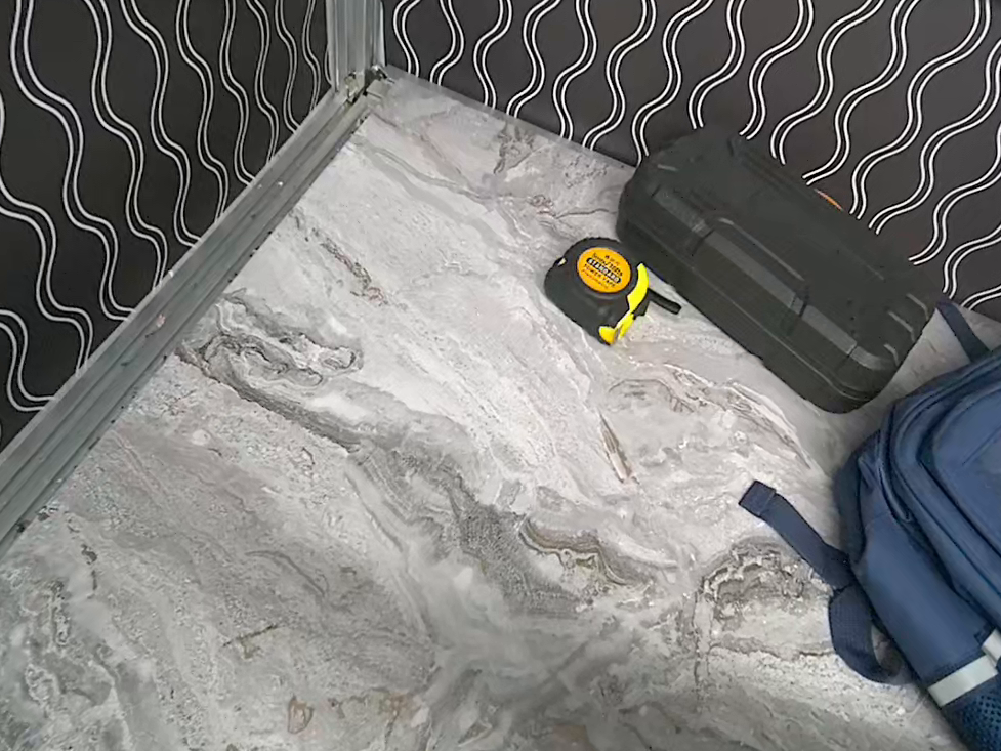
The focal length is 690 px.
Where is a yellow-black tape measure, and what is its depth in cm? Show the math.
Pixel: (595, 282)
Endpoints: (580, 325), (638, 264)
Size in pixels = √((638 − 580)² + (325 − 264)²) = 84 px
Real size ≈ 6.6 cm
Depth = focal length × real size / size in pixels = 690 × 6.6 / 84 = 54.2 cm
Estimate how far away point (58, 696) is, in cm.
33.3
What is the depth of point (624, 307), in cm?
52.4
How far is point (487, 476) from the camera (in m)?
0.45
